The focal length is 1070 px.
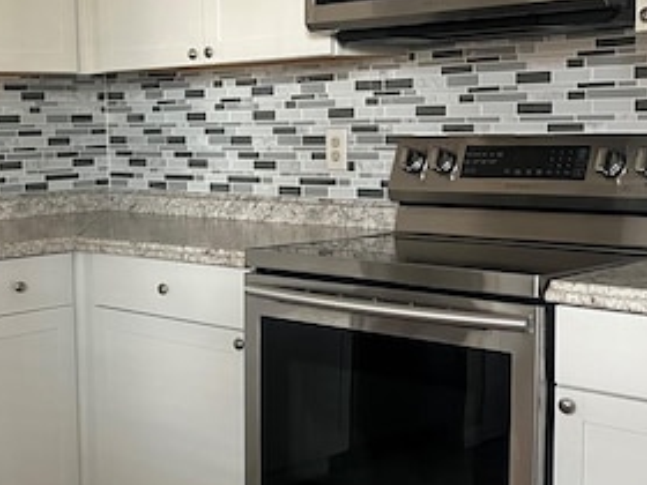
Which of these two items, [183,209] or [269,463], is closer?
[269,463]

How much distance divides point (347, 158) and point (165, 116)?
29.3 inches

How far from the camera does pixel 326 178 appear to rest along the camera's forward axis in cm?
302

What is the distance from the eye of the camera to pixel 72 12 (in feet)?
10.4

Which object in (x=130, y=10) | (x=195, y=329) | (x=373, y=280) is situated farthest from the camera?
(x=130, y=10)

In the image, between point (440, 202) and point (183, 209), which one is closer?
point (440, 202)

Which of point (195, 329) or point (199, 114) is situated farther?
point (199, 114)

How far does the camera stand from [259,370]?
2.42 meters

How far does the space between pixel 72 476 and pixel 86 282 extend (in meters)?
0.55

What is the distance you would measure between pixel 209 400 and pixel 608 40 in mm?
1236

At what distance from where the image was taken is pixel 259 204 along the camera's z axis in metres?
3.15

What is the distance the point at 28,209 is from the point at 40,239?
623 mm

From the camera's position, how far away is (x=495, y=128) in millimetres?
2668

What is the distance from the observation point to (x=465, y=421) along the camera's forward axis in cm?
207

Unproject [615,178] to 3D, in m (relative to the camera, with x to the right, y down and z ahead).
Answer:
(0.62, -0.13, 2.38)

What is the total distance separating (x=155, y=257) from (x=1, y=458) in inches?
26.8

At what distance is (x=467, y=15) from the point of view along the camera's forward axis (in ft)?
7.80

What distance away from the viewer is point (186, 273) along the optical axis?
8.58 ft

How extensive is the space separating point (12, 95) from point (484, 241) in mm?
1630

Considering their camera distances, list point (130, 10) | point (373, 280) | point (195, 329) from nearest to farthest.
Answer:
point (373, 280), point (195, 329), point (130, 10)

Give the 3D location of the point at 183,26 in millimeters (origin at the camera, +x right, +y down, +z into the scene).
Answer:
(-388, -598, 2949)

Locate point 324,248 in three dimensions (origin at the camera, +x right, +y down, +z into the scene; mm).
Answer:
(0, 13, 2389)

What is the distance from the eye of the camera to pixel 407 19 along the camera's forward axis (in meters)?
2.45
